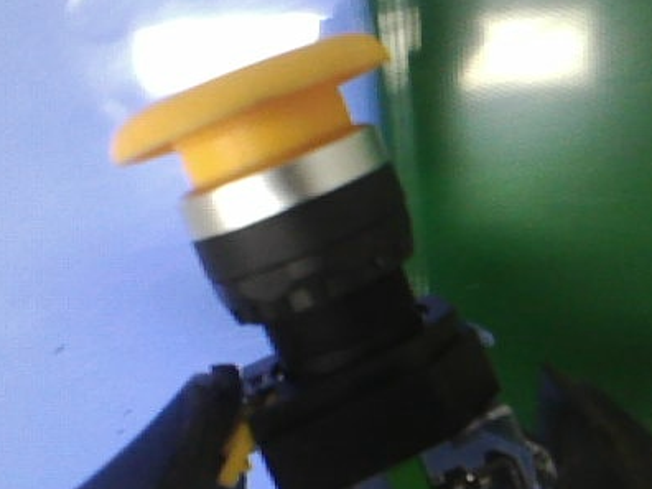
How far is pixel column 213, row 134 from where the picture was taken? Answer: around 10.6 cm
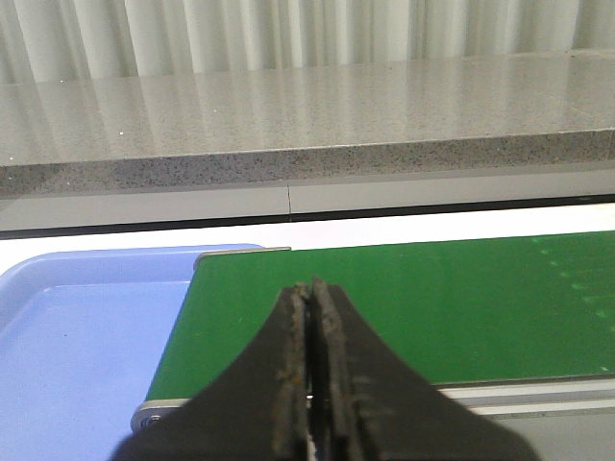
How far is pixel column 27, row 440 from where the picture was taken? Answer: around 31.8 cm
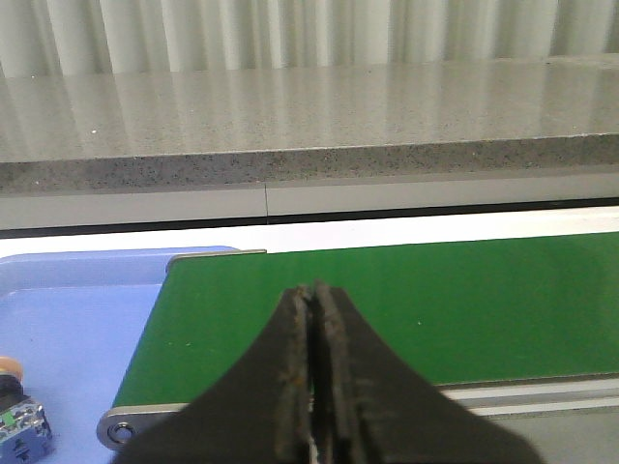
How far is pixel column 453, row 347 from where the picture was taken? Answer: around 27.5 cm
